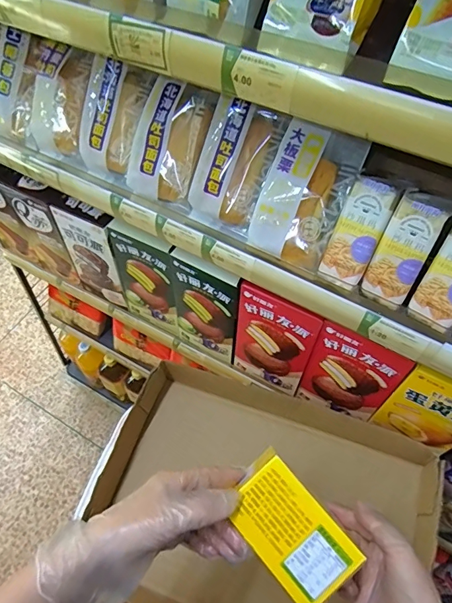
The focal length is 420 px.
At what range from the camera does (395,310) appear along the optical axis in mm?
446

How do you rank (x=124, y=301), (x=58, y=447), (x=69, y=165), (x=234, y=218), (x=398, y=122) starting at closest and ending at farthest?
(x=398, y=122)
(x=234, y=218)
(x=69, y=165)
(x=124, y=301)
(x=58, y=447)

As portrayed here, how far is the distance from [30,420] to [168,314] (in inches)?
34.97

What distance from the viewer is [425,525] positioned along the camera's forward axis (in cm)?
51.2

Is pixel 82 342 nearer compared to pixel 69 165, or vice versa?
pixel 69 165

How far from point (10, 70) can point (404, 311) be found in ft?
1.990

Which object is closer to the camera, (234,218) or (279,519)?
(279,519)

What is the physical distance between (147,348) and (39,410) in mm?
637

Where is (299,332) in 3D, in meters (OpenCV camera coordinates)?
(0.098, 0.042, 0.557)

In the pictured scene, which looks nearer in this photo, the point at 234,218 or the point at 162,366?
the point at 234,218

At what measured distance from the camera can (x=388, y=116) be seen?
0.334 meters

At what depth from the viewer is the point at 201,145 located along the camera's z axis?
48.4 centimetres

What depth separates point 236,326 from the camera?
62.9cm

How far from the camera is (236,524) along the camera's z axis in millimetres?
346

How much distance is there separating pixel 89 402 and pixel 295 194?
1.169m

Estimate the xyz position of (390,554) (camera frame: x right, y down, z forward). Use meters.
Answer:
(0.139, 0.214, 0.354)

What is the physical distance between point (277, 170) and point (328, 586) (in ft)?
1.264

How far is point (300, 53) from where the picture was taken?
362 millimetres

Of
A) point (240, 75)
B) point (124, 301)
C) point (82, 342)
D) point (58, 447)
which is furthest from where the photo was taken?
point (58, 447)

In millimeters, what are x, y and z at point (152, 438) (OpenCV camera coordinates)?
(-114, 211, 643)

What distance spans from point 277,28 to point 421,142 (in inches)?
6.19

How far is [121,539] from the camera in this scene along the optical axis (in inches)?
12.11

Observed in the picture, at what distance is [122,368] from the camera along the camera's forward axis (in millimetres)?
1099
